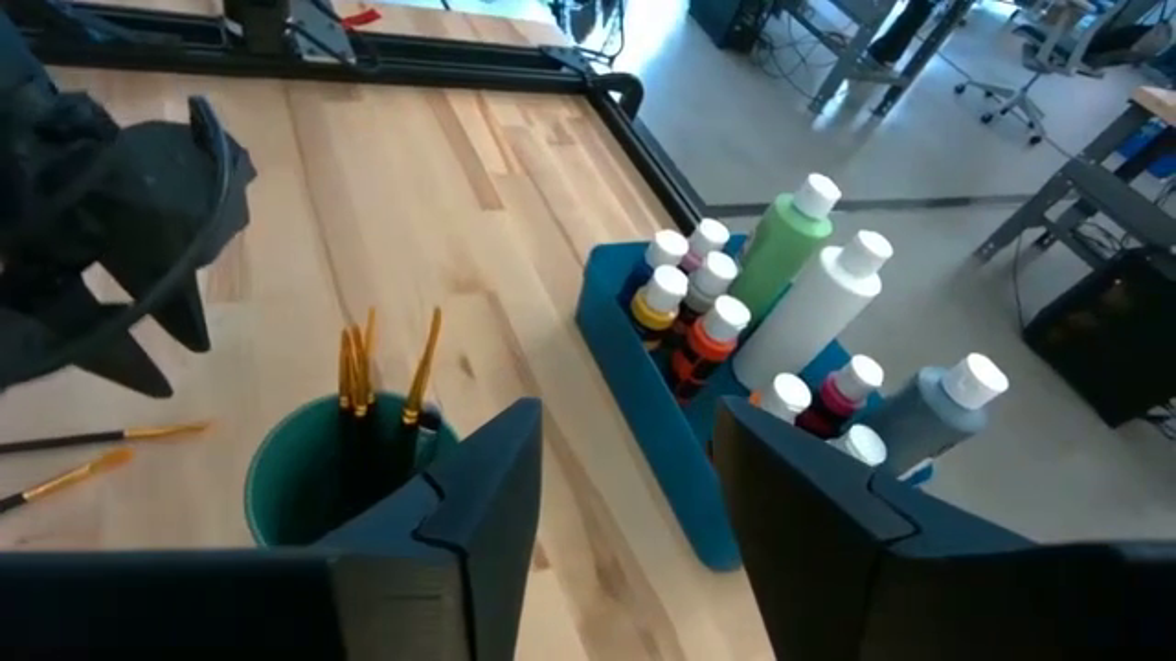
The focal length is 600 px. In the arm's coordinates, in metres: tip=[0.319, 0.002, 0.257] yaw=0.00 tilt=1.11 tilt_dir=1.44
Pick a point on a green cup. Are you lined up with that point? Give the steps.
Green cup: pixel (291, 480)
Going straight down, the gripper lands: below the image
Offset right in the image: about -0.097 m
Offset up in the image: about 0.065 m
Image right, in the arm's axes = (cos(yaw), sin(yaw)) = (cos(0.00), sin(0.00)) = (1.000, 0.000)
Image up, in the arm's axes = (-sin(yaw), cos(yaw)) = (0.000, 1.000)
Move = offset right * image right + offset up * image up = -0.097 * (1.000, 0.000) + 0.065 * (0.000, 1.000) = (-0.097, 0.065) m
New position = tip + move = (0.319, 0.002) + (-0.097, 0.065) = (0.222, 0.067) m
Distance to move = sqrt((-0.097)^2 + 0.065^2) = 0.117 m
Lined up (within 0.02 m)? 0.117 >= 0.02, so no
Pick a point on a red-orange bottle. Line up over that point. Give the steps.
Red-orange bottle: pixel (712, 336)
Going straight down, the gripper lands: below the image
Offset right in the image: about 0.133 m
Offset up in the image: about 0.219 m
Image right, in the arm's axes = (cos(yaw), sin(yaw)) = (cos(0.00), sin(0.00)) = (1.000, 0.000)
Image up, in the arm's axes = (-sin(yaw), cos(yaw)) = (0.000, 1.000)
Move = offset right * image right + offset up * image up = 0.133 * (1.000, 0.000) + 0.219 * (0.000, 1.000) = (0.133, 0.219) m
New position = tip + move = (0.319, 0.002) + (0.133, 0.219) = (0.452, 0.221) m
Distance to move = sqrt(0.133^2 + 0.219^2) = 0.256 m
Lined up before the move (within 0.02 m)? 0.256 >= 0.02, so no
